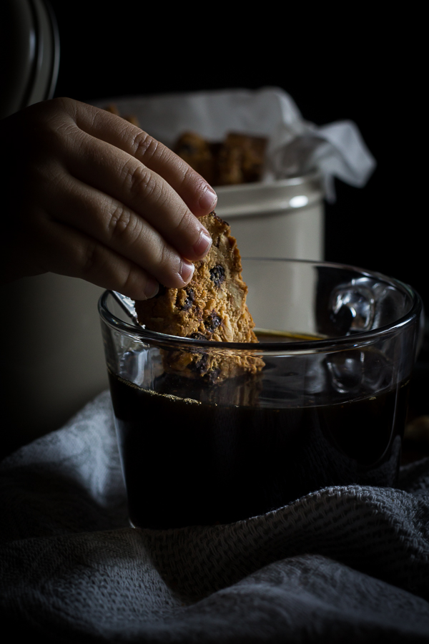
[INFO] the glass cup at [270, 408]_width (millimeters): 97
